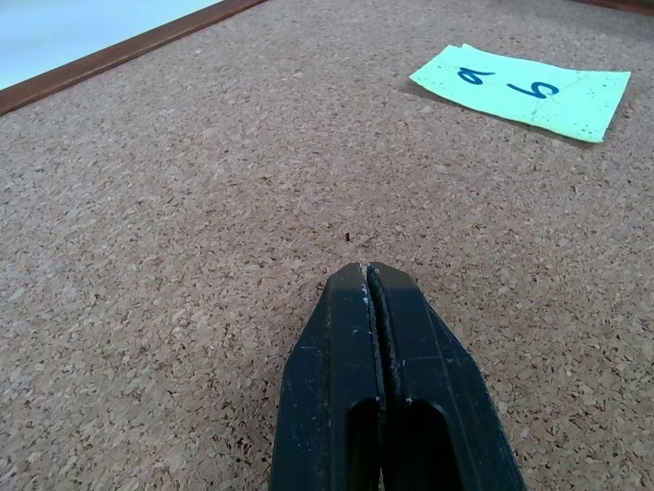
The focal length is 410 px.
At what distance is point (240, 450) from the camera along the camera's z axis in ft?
0.28

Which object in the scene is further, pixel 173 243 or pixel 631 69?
pixel 631 69

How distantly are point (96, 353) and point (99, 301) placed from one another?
16 millimetres

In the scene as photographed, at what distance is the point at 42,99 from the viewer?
0.18 meters

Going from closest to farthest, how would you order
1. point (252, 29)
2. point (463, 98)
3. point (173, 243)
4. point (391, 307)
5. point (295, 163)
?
point (391, 307), point (173, 243), point (295, 163), point (463, 98), point (252, 29)

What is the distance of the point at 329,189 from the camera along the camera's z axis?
0.447 ft

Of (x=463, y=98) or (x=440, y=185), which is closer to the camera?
(x=440, y=185)

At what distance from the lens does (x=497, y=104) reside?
166 millimetres

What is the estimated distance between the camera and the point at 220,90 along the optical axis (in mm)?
180

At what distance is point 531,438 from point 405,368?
4.4 centimetres

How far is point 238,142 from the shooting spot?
6.09 inches

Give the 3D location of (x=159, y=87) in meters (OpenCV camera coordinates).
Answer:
(-0.077, -0.074, 0.184)

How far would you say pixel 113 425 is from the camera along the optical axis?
0.294ft

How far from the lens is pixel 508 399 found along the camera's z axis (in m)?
0.09

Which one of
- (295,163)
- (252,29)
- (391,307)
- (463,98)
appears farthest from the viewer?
(252,29)

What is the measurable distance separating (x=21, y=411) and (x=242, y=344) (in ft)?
0.17

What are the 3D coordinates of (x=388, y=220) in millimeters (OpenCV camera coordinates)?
(19, -9, 127)

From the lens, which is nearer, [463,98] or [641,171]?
[641,171]

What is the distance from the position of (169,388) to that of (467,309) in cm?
7.7

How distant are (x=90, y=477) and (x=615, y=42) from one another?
274 mm

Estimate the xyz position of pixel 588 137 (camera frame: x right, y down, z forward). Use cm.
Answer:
(9.9, -4.2, 15.0)

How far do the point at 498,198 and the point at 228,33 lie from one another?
0.575 ft

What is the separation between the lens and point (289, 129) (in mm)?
159
